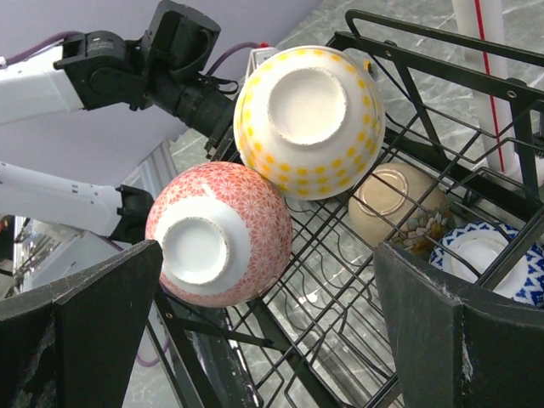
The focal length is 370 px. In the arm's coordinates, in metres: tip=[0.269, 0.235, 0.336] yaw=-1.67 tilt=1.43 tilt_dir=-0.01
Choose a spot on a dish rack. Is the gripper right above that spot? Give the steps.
Dish rack: pixel (293, 357)
Spot straight below the gripper: (439, 353)
Gap right in the picture ≈ -0.152 m
Gap up in the picture ≈ 0.002 m
Picture right, in the arm's axes = (cos(yaw), sin(yaw)) = (cos(-1.67), sin(-1.67)) = (-0.099, -0.995)
Picture up, in the arm's axes = (-sin(yaw), cos(yaw)) = (0.995, -0.099)
Move = gap right · picture right + gap up · picture up = -0.152 · (-0.099, -0.995) + 0.002 · (0.995, -0.099) = (0.017, 0.151) m
Goal = tip + move = (0.269, 0.235) + (0.017, 0.151) = (0.286, 0.386) m
Distance to move = √(0.017² + 0.151²) = 0.152 m
Lined up (within 0.02 m)? 0.152 ≥ 0.02, so no
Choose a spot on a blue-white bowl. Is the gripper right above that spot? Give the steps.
Blue-white bowl: pixel (476, 241)
Spot straight below the gripper: (439, 353)
Gap right in the picture ≈ 0.066 m
Gap up in the picture ≈ 0.082 m
Picture right, in the arm's axes = (cos(yaw), sin(yaw)) = (cos(-1.67), sin(-1.67)) = (-0.099, -0.995)
Picture up, in the arm's axes = (-sin(yaw), cos(yaw)) = (0.995, -0.099)
Move = gap right · picture right + gap up · picture up = 0.066 · (-0.099, -0.995) + 0.082 · (0.995, -0.099) = (0.075, -0.074) m
Goal = tip + move = (0.269, 0.235) + (0.075, -0.074) = (0.344, 0.161) m
Distance to move = √(0.075² + (-0.074)²) = 0.105 m
Lined up (within 0.02 m)? 0.105 ≥ 0.02, so no
